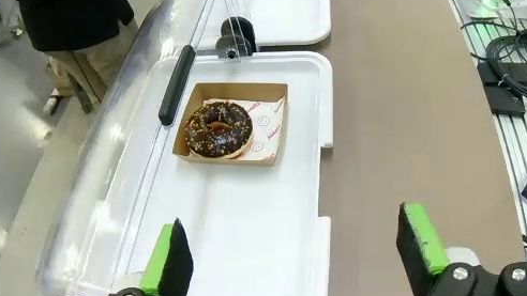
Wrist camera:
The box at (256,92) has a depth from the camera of 0.571 meters.
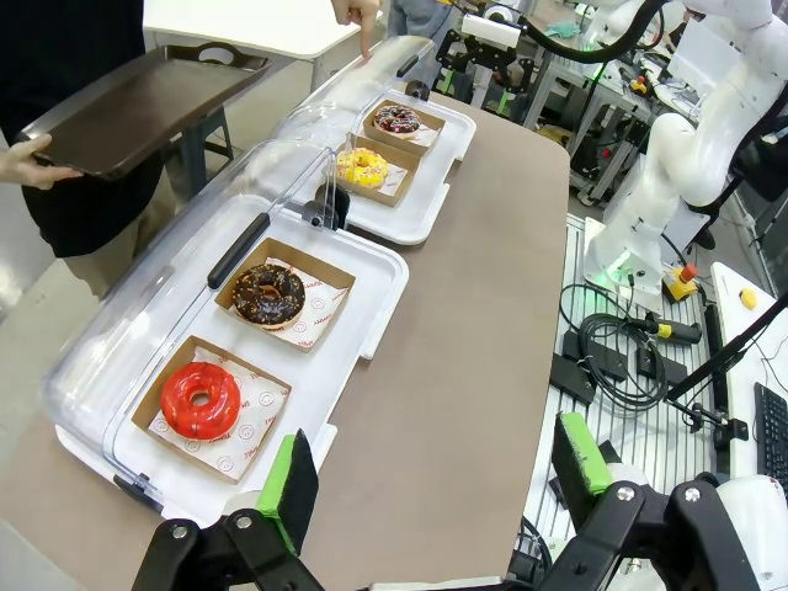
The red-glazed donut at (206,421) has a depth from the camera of 0.438 meters.
